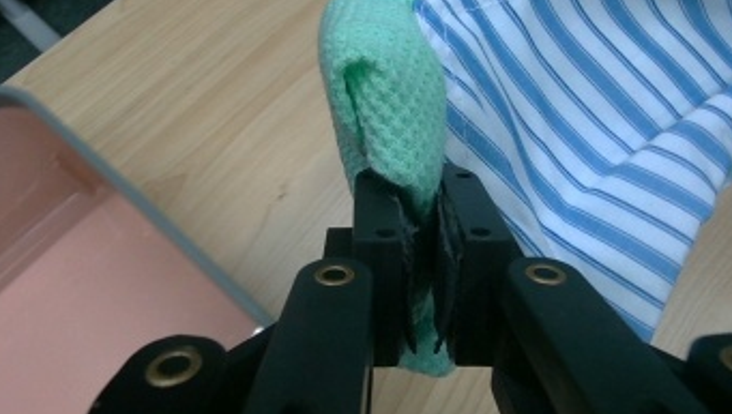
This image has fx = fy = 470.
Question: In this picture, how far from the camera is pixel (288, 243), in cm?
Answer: Around 27.3 cm.

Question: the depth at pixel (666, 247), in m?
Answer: 0.098 m, roughly.

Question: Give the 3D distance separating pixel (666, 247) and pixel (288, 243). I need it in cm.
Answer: Roughly 20.7 cm in a straight line.

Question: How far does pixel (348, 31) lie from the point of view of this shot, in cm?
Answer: Around 9.2 cm.

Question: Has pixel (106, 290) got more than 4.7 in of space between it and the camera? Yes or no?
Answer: yes

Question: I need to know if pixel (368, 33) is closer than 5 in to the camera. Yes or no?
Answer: yes

